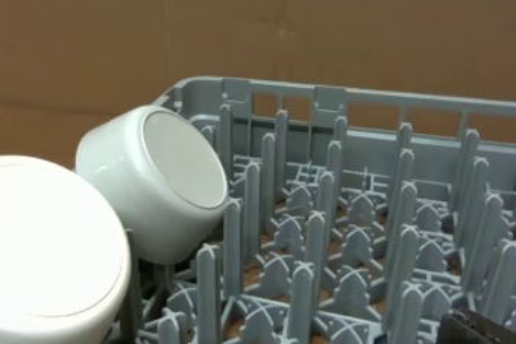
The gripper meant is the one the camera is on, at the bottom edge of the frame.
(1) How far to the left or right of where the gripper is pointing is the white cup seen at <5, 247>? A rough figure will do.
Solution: Left: 9cm.
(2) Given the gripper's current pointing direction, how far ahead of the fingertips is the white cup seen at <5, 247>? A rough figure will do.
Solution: About 11cm.
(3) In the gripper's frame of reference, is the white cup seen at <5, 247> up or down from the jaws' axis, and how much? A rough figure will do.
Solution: Down: 6cm.
